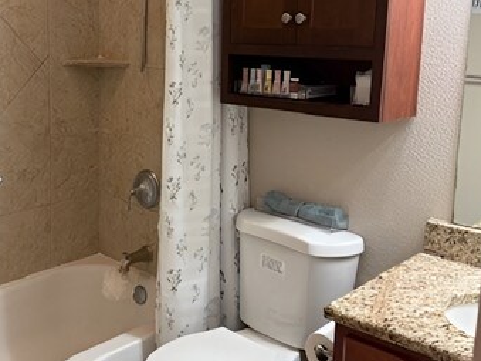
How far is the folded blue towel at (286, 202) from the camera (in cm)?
217.0
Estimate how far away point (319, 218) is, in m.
2.062
